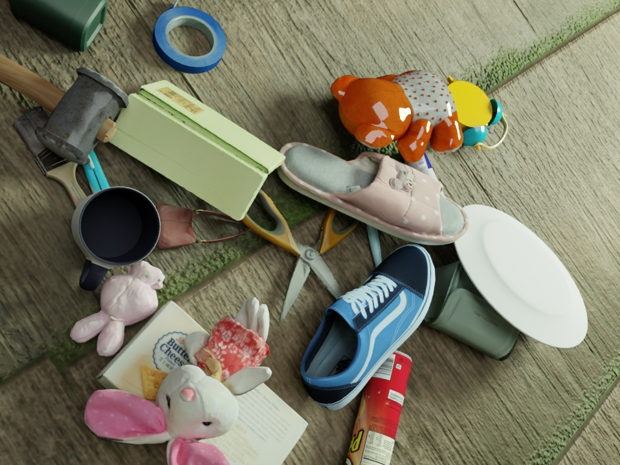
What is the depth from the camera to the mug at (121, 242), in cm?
62.4
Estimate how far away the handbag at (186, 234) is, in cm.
71.6
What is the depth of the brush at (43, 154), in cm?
67.3
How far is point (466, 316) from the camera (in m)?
0.779
